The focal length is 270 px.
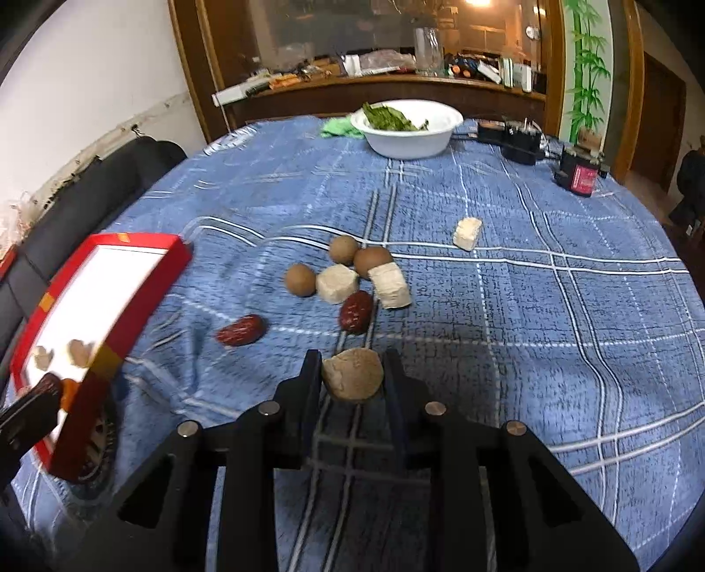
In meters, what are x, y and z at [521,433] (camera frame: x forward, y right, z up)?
(0.059, 0.050, -0.042)

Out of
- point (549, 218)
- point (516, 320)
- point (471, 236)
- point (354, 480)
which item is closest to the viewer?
point (354, 480)

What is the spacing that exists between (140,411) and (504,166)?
1.374ft

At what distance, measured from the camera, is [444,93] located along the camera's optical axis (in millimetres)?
496

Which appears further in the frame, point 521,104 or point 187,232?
point 521,104

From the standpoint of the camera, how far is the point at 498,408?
0.107 metres

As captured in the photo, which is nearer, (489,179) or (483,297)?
(483,297)

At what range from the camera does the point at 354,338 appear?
0.481ft

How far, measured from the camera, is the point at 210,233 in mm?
194

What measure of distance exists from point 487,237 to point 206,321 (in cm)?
21.0

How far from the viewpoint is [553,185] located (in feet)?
0.787

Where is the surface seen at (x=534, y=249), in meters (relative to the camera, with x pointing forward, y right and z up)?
(0.174, 0.144, 0.032)

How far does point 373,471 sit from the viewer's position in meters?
0.096

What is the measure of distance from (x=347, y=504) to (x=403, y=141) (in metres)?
0.317

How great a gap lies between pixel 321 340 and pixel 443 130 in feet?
0.836

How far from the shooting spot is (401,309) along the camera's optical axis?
0.157 meters

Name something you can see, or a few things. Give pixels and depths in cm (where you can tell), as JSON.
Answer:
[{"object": "round beige cake", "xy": [352, 373], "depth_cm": 10.4}, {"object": "small red-labelled jar", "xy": [581, 174]}]

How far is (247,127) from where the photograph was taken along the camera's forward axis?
510 mm
